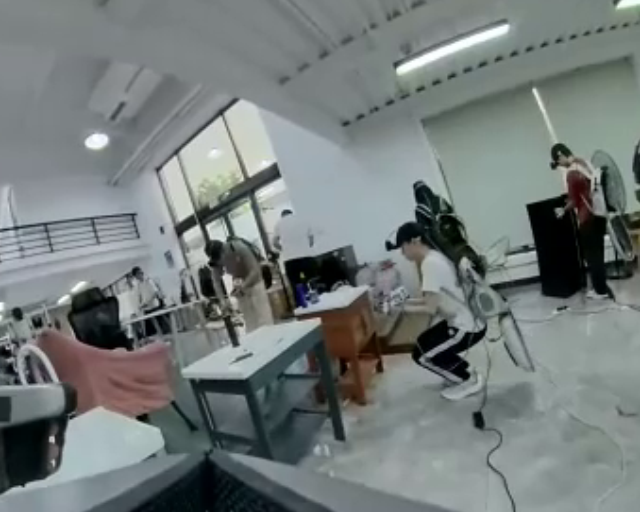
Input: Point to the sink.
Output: I don't see a sink.
Input: Answer this for the image: the spot at [352, 216] closer to the camera than the spot at [310, 380]? Yes or no?
Output: no
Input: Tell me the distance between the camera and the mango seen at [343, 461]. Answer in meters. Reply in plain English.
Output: The camera can't see the mango from here.
Input: The spot at [353, 89] and the spot at [238, 223]: which is further from the camera? Reply in plain English.
Output: Between the spot at [353, 89] and the spot at [238, 223], the one lying at greater depth is the spot at [238, 223].
Input: What's the camera depth reading for the floor seen at [387, 480] (meters)? Reply in plain English.
Output: The floor seen at [387, 480] has a depth from the camera of 1.18 m.
